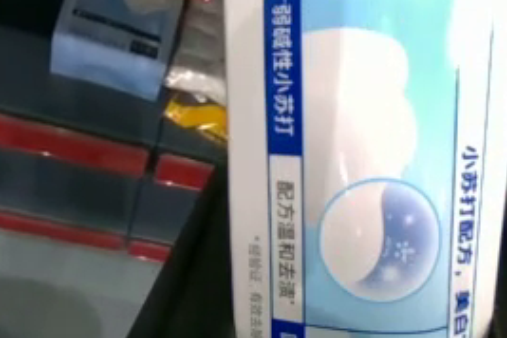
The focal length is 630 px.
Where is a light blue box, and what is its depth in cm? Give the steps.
Pixel: (118, 19)
Edges: (59, 16), (172, 48)
Apparent size = √((172 − 59)² + (48 − 16)²) = 117 px
Actual size ≈ 11.8 cm
Depth = focal length × actual size ÷ apparent size = 630 × 11.8 ÷ 117 = 63.5 cm
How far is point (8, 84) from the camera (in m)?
0.663
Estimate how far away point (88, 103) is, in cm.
68.1
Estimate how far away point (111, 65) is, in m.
0.660
